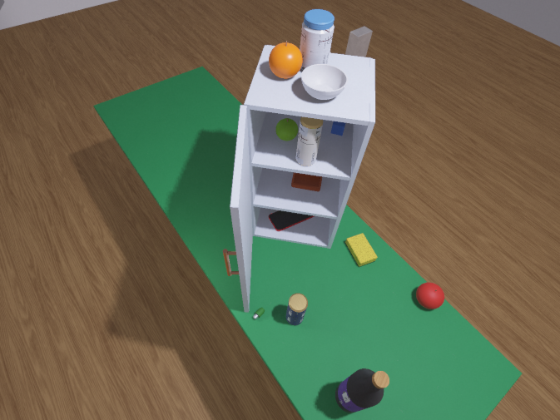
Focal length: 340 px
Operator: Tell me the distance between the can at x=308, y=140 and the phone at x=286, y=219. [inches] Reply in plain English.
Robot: My estimate is 18 inches.
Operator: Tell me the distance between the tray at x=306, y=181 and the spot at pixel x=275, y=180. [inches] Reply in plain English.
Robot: My estimate is 4 inches.
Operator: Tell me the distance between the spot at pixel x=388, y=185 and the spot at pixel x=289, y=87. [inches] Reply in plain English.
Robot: My estimate is 78 inches.
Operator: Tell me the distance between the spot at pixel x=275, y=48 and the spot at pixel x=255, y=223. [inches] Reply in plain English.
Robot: My estimate is 23 inches.
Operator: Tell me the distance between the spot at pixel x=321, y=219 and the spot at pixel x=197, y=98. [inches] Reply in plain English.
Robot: My estimate is 34 inches.
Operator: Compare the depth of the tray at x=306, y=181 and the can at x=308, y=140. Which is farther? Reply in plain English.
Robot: The farther one is the tray.
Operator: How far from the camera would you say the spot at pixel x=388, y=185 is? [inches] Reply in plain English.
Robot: 101 inches from the camera.
